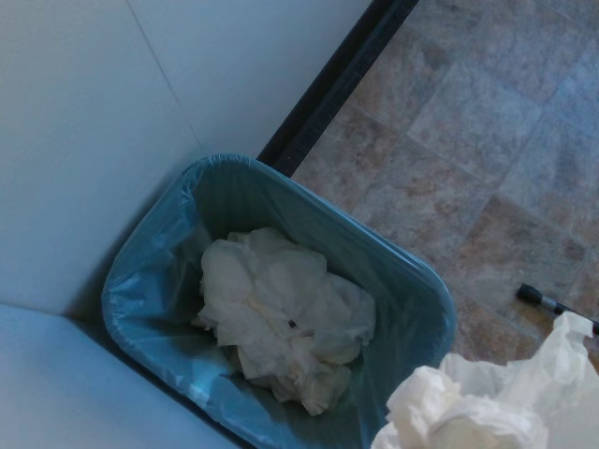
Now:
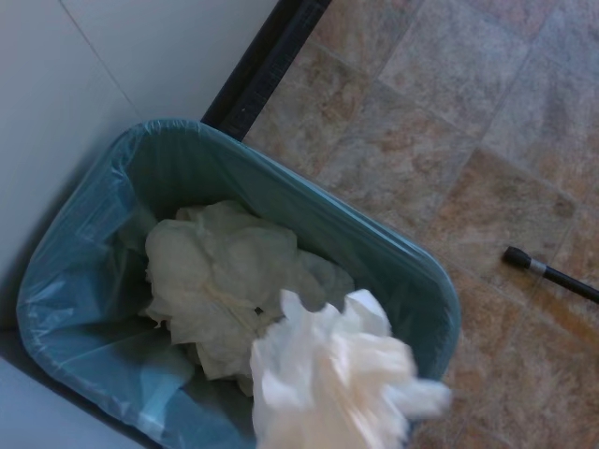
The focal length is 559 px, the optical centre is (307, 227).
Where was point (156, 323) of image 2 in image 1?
[206, 326]
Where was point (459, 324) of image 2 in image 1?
[454, 326]
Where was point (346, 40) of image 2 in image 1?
[379, 102]
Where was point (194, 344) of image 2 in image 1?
[236, 348]
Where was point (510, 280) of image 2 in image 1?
[524, 315]
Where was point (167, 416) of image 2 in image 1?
[211, 390]
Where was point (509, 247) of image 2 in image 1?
[523, 284]
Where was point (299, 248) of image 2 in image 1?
[328, 271]
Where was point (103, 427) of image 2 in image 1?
[162, 393]
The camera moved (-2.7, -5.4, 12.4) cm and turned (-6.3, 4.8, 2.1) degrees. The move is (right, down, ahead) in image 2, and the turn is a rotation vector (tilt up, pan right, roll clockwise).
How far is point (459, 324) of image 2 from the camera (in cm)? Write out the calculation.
Match in image 1: (454, 326)
Lens distortion: small
Corrected for the turn = (454, 326) rotated by (6.3, -4.8, -2.1) degrees = (406, 258)
Parallax in y = 258 - 324 = -66 px
Pixels from centre = 258 - 227 = 31 px
Depth = (focal length * move down - pixels from centre * move ahead) / parallax = (559 * (-5.4) - 31 * 12.4) / (-66) = (-3018.6 - 384.4) / (-66) = -3403 / (-66) = 51.6 cm
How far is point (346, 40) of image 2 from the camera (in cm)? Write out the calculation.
Match in image 1: (379, 102)
Lens distortion: small
Corrected for the turn = (379, 102) rotated by (6.3, -4.8, -2.1) degrees = (327, 35)
Parallax in x = 327 - 346 = -19 px
Pixels from centre = 327 - 307 = 20 px
Depth = (focal length * move right - pixels from centre * move ahead) / parallax = (559 * (-2.7) - 20 * 12.4) / (-19) = (-1509.3 - 248) / (-19) = -1757.3 / (-19) = 92.5 cm
